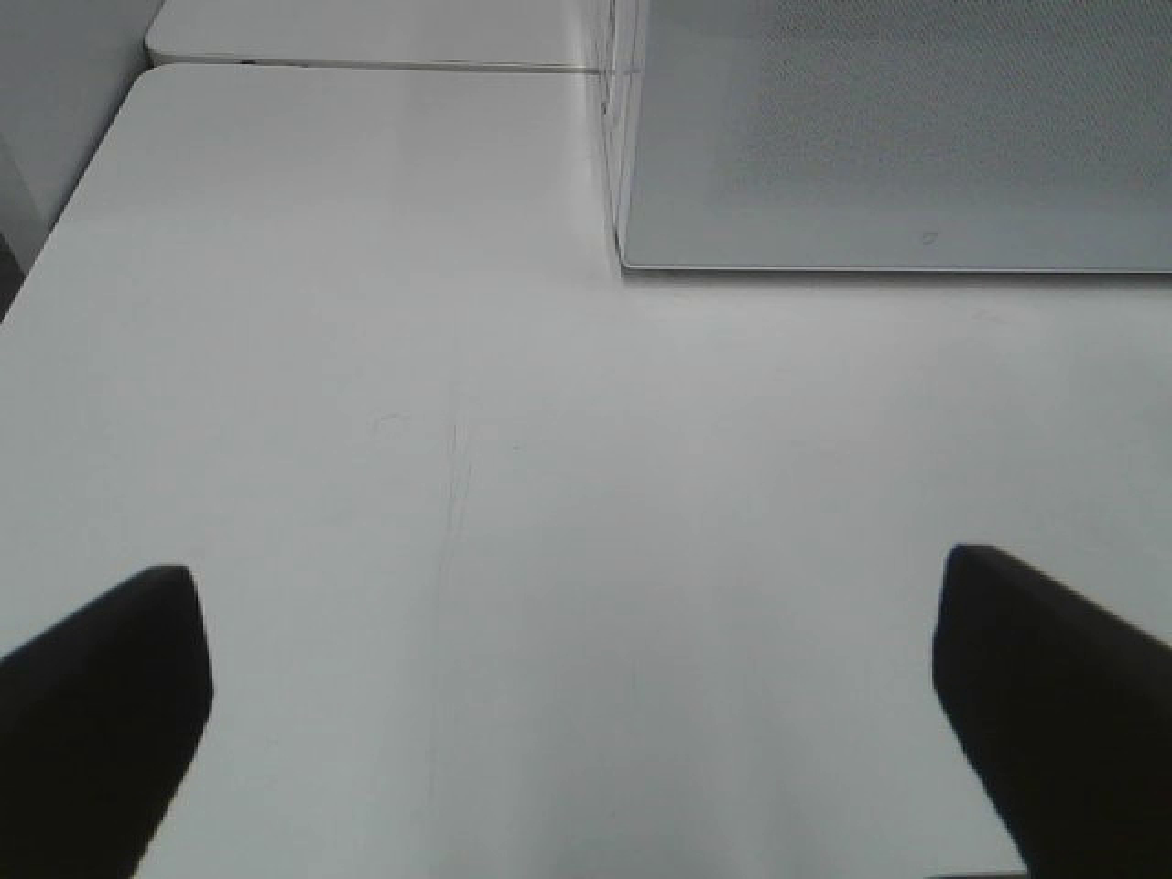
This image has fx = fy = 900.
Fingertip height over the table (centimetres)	24
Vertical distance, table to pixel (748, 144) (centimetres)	10
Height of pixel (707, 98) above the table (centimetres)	12
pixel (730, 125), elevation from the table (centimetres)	11
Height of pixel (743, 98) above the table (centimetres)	12
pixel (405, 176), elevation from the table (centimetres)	0
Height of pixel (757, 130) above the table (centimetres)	10
